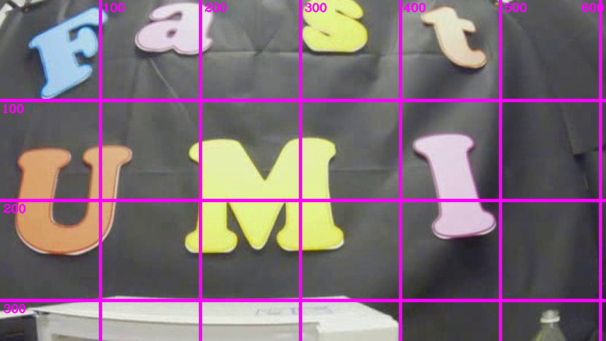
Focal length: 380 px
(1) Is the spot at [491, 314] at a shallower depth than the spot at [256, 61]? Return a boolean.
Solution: true
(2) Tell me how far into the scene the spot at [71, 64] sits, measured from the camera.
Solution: roughly 33.6 inches
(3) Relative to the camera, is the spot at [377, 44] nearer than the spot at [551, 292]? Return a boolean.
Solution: false
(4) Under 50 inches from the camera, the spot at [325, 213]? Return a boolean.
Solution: true
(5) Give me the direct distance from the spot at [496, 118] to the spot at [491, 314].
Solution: roughly 23.2 inches
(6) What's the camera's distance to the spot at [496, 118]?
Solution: roughly 36.3 inches
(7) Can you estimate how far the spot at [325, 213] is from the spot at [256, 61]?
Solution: roughly 19.9 inches
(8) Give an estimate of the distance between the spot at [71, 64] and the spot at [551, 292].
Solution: roughly 58.8 inches
